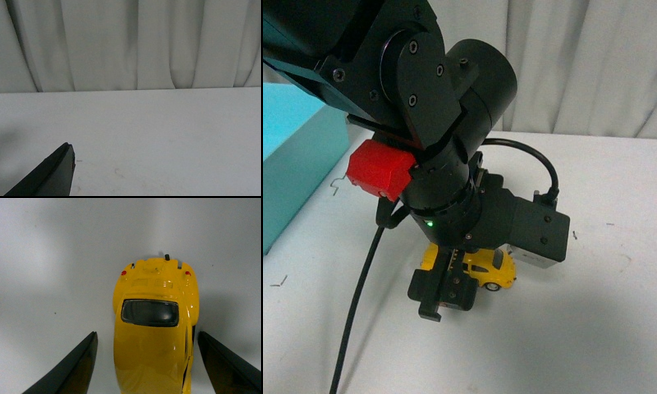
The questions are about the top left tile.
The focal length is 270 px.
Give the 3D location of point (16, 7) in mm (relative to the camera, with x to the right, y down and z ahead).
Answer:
(-213, -169, 501)

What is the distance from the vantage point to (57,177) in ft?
0.283

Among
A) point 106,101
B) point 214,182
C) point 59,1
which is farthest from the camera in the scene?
point 106,101

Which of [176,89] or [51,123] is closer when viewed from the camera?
[51,123]

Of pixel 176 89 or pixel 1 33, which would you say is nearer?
pixel 1 33

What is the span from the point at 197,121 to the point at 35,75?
0.363 m

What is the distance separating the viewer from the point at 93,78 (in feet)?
1.929

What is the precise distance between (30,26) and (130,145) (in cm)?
29.0

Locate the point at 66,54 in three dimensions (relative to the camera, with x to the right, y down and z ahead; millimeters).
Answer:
(-133, -90, 557)

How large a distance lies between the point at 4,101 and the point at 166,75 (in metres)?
0.354

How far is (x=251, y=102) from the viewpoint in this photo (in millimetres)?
554

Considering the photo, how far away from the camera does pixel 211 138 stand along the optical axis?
474 mm

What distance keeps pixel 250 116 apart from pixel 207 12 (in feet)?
0.734

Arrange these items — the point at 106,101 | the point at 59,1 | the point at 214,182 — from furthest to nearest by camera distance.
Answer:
1. the point at 106,101
2. the point at 59,1
3. the point at 214,182

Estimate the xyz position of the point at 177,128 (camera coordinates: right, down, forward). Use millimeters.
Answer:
(89, 58, 499)

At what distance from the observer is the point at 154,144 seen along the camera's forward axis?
0.469 meters

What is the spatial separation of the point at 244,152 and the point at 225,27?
0.761 ft

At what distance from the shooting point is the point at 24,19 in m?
0.496

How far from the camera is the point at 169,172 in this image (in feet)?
1.360

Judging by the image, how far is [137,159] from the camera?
44.1 centimetres

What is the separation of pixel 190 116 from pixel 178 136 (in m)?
0.065

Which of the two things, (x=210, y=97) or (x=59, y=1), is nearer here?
(x=59, y=1)

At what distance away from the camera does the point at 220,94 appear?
0.583 m
